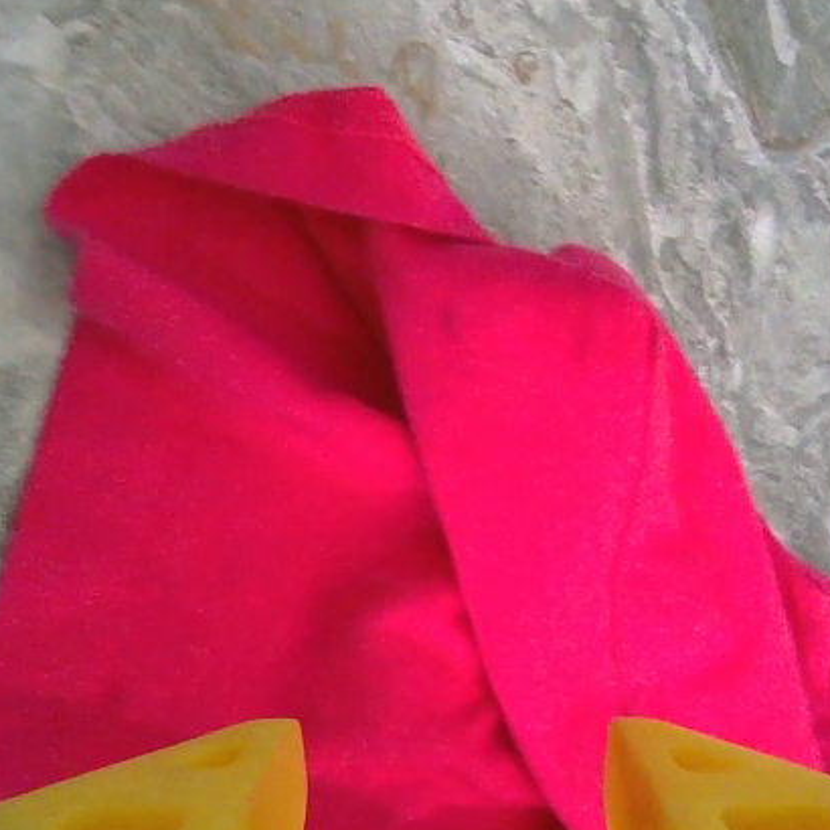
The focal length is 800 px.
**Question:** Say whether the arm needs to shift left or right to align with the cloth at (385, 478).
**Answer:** left

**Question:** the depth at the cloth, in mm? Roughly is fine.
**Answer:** 158 millimeters

